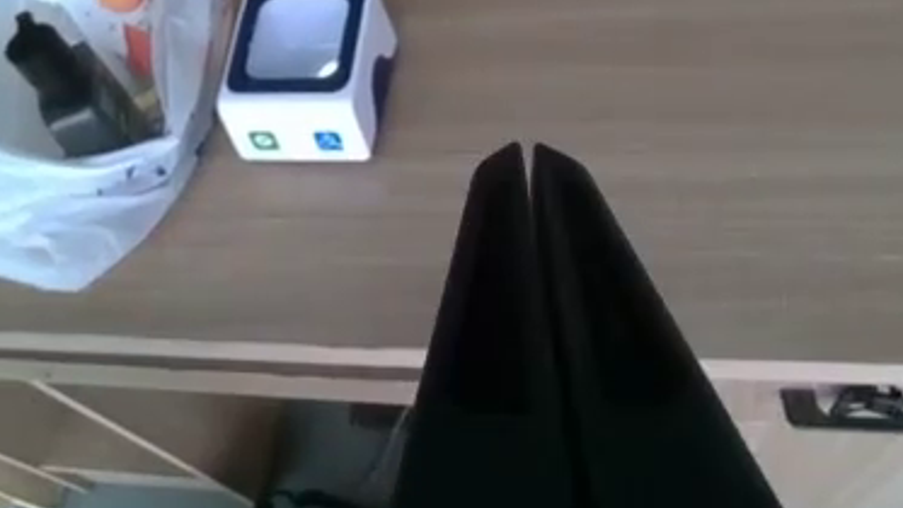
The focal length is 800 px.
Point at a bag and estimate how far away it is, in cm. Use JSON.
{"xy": [20, 214], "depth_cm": 47.2}
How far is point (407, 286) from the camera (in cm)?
48.2
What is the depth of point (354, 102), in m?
0.499
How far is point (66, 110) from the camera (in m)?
0.462
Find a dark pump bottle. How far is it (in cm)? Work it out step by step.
Position in the image: (90, 117)
Edge pixels: (17, 15), (114, 148)
Apparent size = √((114 − 17)² + (148 − 15)²) = 165 px
Real size ≈ 9.1 cm
Distance = focal length × real size ÷ apparent size = 800 × 9.1 ÷ 165 = 44.1 cm
